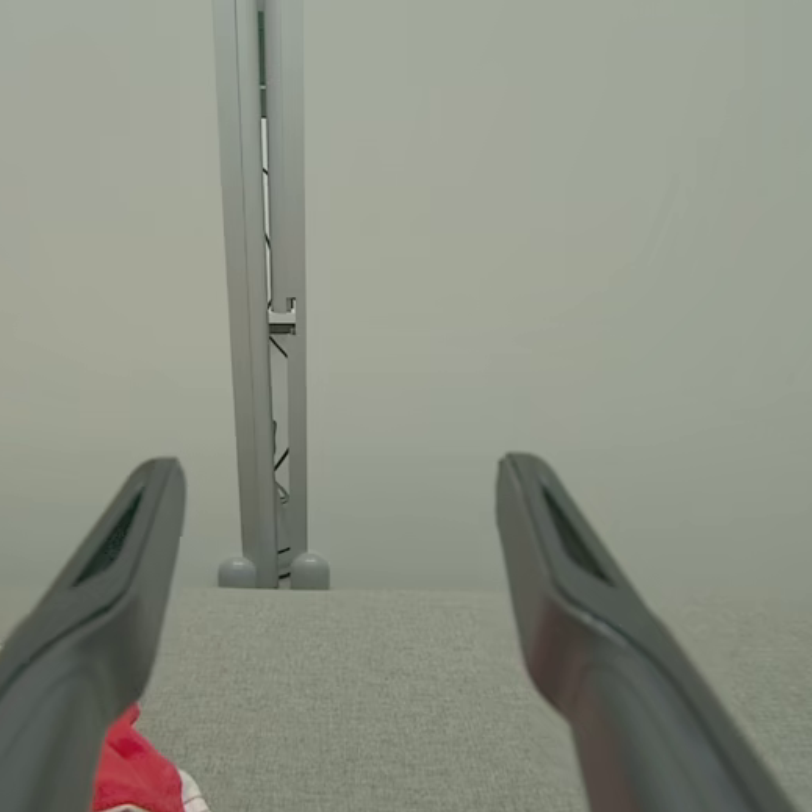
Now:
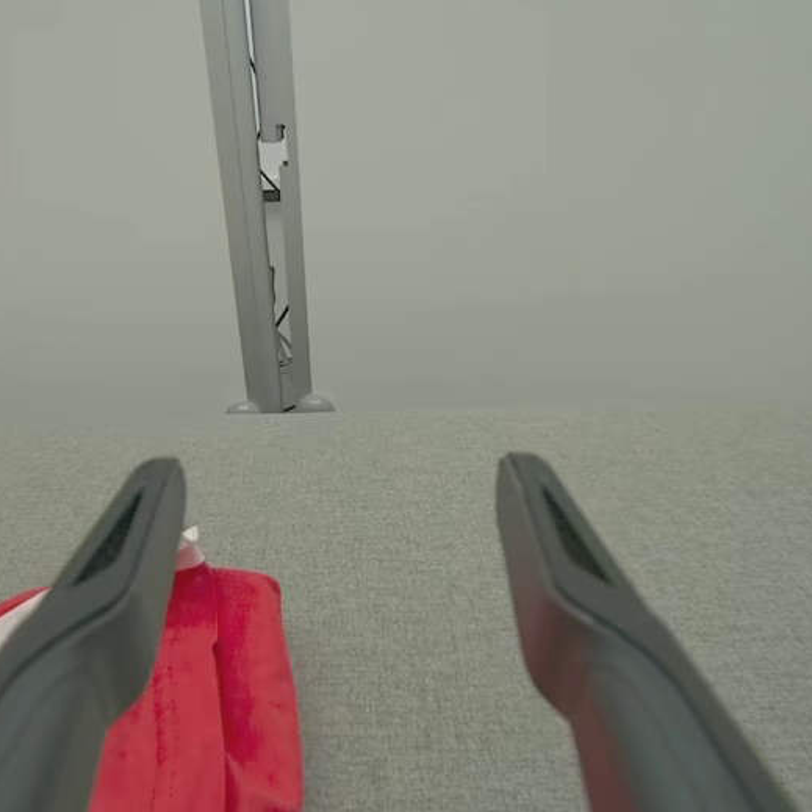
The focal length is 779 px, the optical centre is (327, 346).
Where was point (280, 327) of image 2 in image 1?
[279, 471]
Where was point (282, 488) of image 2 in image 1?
[276, 689]
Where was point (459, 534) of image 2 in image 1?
[455, 755]
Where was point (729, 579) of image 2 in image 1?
out of view
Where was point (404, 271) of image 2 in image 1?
[403, 433]
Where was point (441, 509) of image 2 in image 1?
[438, 723]
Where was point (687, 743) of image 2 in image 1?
on the gripper
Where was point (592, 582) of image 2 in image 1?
on the gripper
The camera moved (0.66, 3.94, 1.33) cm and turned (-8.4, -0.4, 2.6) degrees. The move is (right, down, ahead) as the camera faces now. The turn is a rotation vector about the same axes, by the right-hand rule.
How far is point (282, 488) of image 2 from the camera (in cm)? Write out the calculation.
Same point in image 1: (276, 689)
Lens distortion: small
Corrected for the turn = (276, 689) rotated by (8.4, 0.4, -2.6) degrees = (296, 562)
Parallax in y = 562 - 488 = 74 px
Pixels from centre = 562 - 346 = 216 px
Depth = (focal length * move down - pixels from centre * move ahead) / parallax = (779 * 3.94 - 216 * 1.33) / 74 = (3069.26 - 287.28) / 74 = 2781.98 / 74 = 37.6 cm
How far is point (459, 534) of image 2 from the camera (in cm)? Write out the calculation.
Same point in image 1: (455, 755)
Lens distortion: small
Corrected for the turn = (455, 755) rotated by (8.4, 0.4, -2.6) degrees = (467, 613)
Parallax in y = 613 - 534 = 79 px
Pixels from centre = 613 - 346 = 267 px
Depth = (focal length * move down - pixels from centre * move ahead) / parallax = (779 * 3.94 - 267 * 1.33) / 79 = (3069.26 - 355.11) / 79 = 2714.15 / 79 = 34.4 cm
